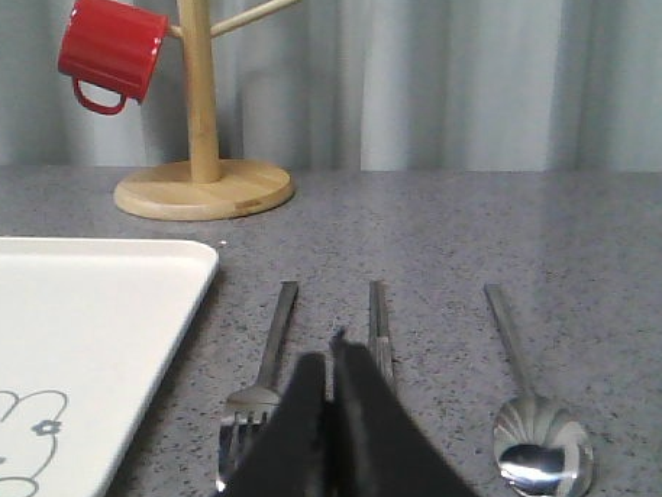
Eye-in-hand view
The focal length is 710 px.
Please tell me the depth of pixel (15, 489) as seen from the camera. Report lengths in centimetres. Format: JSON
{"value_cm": 26.7}
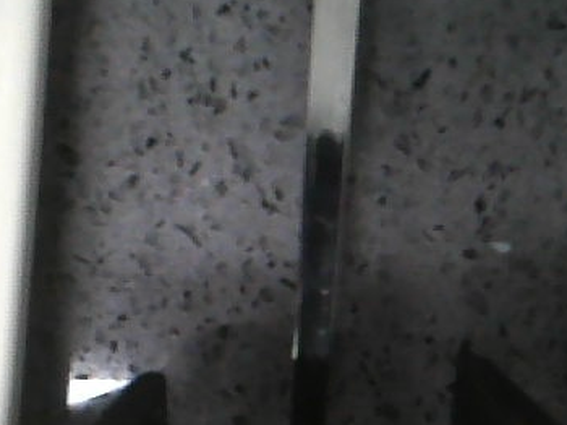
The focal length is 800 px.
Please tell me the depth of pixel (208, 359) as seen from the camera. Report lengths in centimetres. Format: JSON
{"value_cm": 13.5}
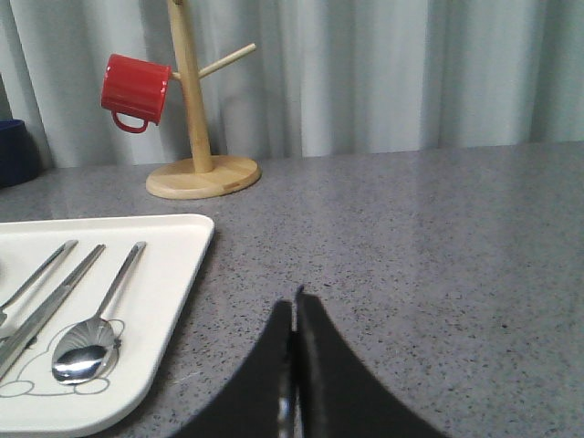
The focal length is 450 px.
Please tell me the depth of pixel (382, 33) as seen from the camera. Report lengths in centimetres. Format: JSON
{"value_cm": 60.9}
